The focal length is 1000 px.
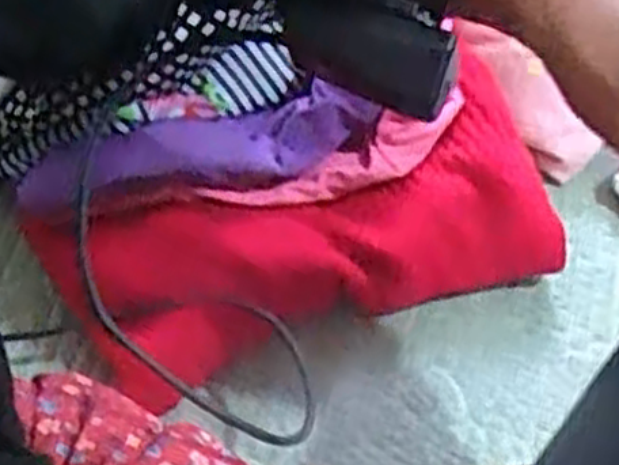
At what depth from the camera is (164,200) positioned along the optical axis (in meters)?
0.572

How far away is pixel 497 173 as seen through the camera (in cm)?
60.5

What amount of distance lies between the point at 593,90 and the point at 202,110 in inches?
10.84

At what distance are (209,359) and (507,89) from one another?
27.3cm

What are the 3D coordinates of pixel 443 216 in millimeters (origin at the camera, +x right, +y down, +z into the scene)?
(79, -9, 596)

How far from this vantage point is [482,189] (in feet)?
1.979

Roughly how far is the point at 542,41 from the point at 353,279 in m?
0.226

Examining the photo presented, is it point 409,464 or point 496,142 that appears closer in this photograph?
point 409,464

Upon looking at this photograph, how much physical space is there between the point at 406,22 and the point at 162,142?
23.2 cm

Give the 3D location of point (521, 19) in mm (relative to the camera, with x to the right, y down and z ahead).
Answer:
(80, -80, 386)

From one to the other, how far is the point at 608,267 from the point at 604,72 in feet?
0.936

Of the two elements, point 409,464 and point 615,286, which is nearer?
point 409,464

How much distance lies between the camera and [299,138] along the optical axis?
59.4 cm

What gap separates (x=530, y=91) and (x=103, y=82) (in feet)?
0.894

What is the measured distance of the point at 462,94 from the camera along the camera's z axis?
0.631 metres

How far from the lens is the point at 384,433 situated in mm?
563

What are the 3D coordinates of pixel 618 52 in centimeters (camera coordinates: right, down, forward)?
(11.3, -6.6, 37.5)

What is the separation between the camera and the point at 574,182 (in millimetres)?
671

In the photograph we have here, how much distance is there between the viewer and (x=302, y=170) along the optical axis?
0.595 m

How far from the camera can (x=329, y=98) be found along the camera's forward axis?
0.586m
